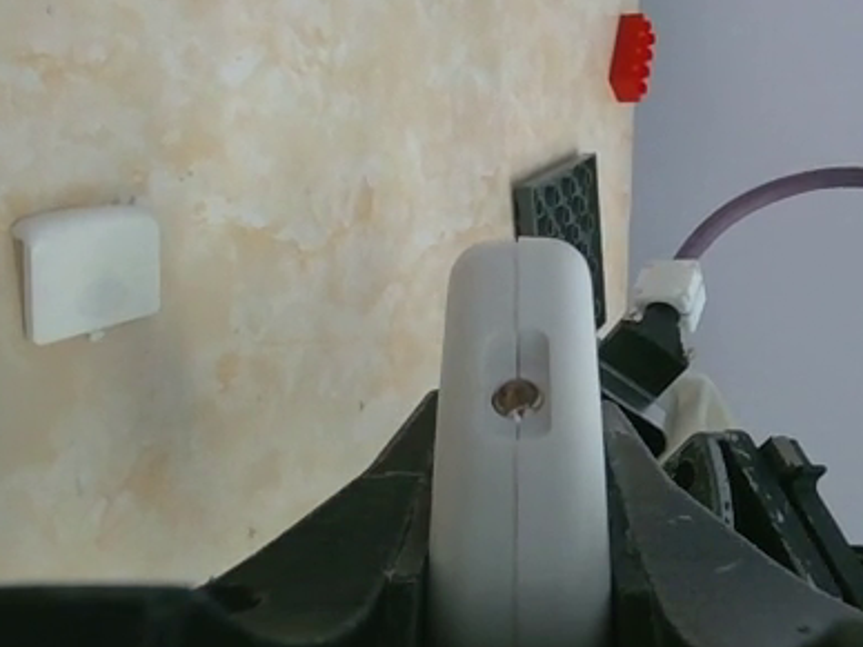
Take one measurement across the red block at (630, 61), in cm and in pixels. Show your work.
Actual size: about 7.3 cm
Opposite edges: (624, 103), (639, 13)
Size in the image = sqrt((639 - 624)^2 + (103 - 13)^2) = 91 px
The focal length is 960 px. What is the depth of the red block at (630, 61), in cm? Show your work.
Depth = focal length * actual size / size in the image = 960 * 7.3 / 91 = 77.0 cm
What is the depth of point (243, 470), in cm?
35.7
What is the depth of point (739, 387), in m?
0.846
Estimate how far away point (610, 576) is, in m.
0.090
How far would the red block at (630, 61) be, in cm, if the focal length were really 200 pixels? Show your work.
Depth = focal length * actual size / size in the image = 200 * 7.3 / 91 = 16.0 cm
